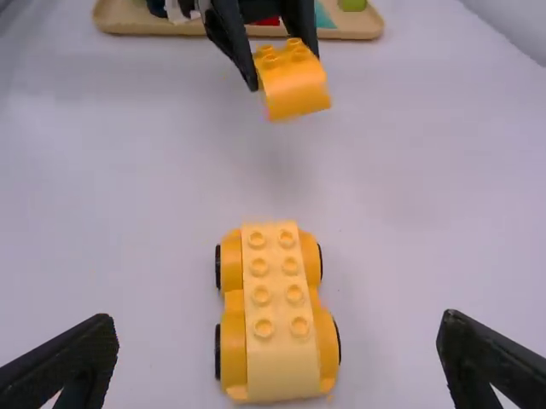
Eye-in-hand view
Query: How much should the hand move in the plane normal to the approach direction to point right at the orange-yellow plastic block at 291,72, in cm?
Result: right: 0.7 centimeters, up: 6.1 centimeters
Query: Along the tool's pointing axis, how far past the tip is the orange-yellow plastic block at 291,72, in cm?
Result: 11.2 centimeters
